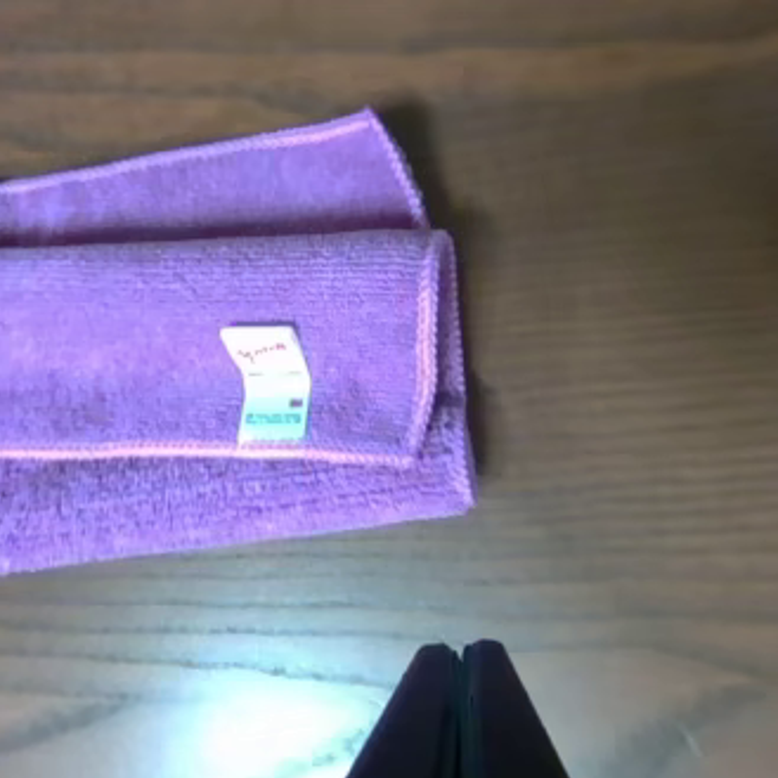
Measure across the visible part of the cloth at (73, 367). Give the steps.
True size ≈ 12.3 cm
Endpoints: (49, 176), (98, 558)
Size in pixels = √((98 − 49)² + (558 − 176)²) = 385 px
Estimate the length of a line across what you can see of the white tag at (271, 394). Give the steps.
True size ≈ 3.3 cm
Endpoints: (261, 326), (279, 441)
Size in pixels = √((279 − 261)² + (441 − 326)²) = 116 px
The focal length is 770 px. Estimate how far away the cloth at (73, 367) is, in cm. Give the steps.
Depth = focal length × true size ÷ size in pixels = 770 × 12.3 ÷ 385 = 24.6 cm
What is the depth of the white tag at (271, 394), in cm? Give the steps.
Depth = focal length × true size ÷ size in pixels = 770 × 3.3 ÷ 116 = 21.9 cm
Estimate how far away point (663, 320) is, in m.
0.23
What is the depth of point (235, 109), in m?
0.25
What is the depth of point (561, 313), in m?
0.23
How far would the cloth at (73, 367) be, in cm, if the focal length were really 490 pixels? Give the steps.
Depth = focal length × true size ÷ size in pixels = 490 × 12.3 ÷ 385 = 15.7 cm
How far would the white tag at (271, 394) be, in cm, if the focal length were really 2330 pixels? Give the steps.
Depth = focal length × true size ÷ size in pixels = 2330 × 3.3 ÷ 116 = 66.3 cm
